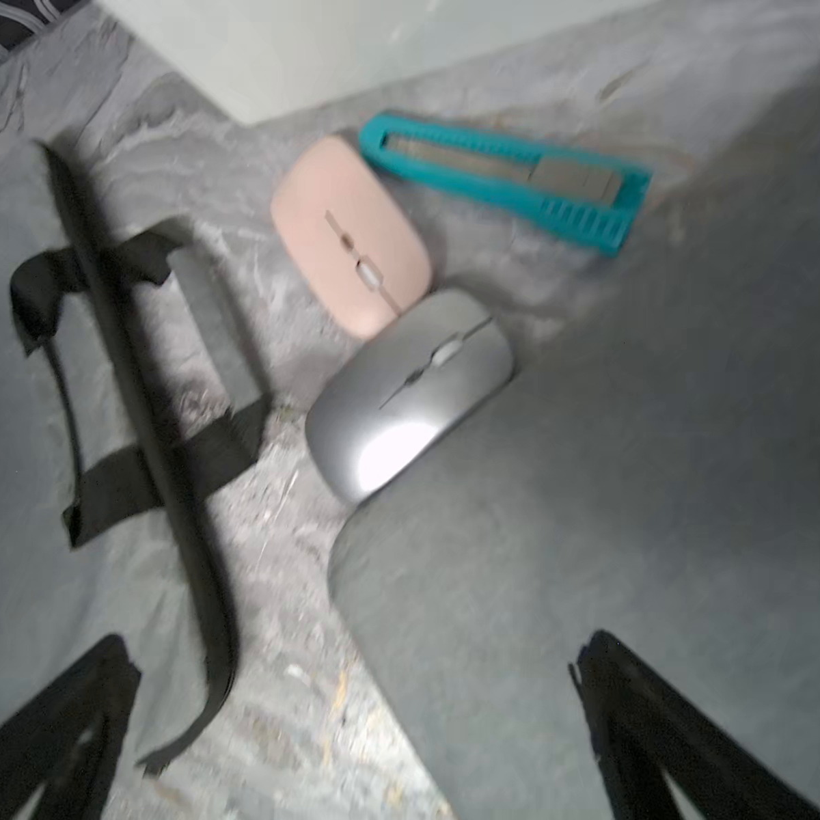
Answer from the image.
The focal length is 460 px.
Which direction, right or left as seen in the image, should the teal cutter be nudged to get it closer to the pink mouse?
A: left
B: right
A

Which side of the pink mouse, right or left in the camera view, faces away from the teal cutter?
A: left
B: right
A

